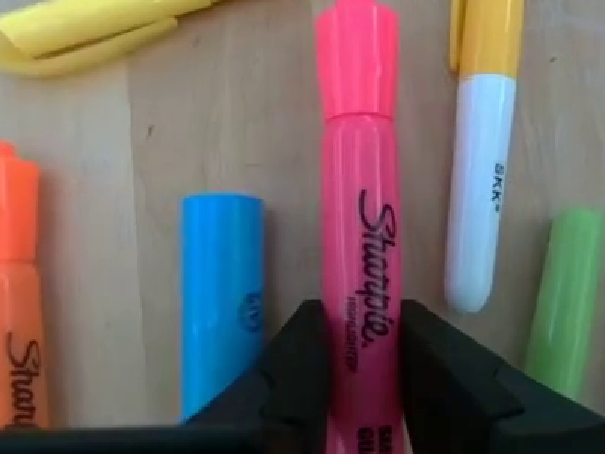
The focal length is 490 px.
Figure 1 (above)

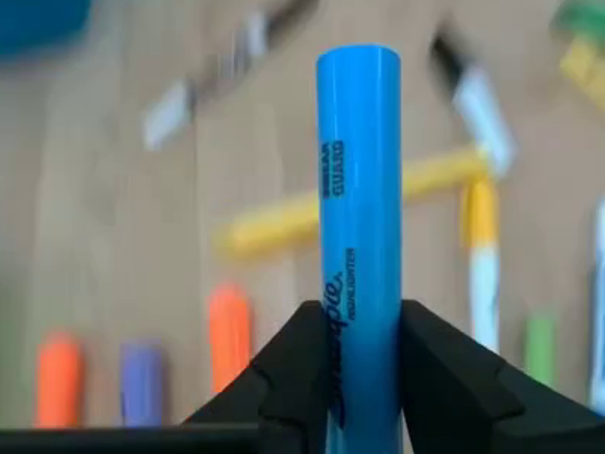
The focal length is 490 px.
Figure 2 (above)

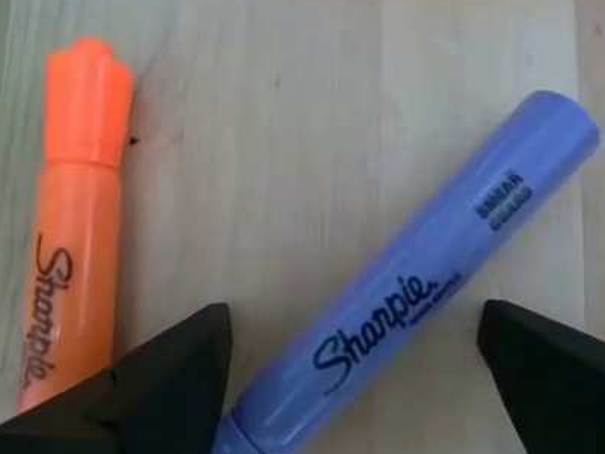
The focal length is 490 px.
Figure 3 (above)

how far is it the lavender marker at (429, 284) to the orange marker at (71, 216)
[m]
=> Approximately 0.069 metres
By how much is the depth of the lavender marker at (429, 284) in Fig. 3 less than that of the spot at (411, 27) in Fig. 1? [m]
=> 0.025 metres
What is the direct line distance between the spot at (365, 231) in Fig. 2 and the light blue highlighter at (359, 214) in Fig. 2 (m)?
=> Approximately 0.003 metres
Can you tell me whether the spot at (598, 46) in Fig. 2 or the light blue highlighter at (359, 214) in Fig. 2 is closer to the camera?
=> The light blue highlighter at (359, 214) in Fig. 2
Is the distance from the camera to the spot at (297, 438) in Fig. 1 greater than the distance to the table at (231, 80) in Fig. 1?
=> Nope
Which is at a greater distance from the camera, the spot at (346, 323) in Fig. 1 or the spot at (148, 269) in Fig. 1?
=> The spot at (148, 269) in Fig. 1
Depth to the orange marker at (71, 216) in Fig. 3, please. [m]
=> Approximately 0.094 metres
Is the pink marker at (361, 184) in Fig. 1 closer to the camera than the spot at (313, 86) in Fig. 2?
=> Yep
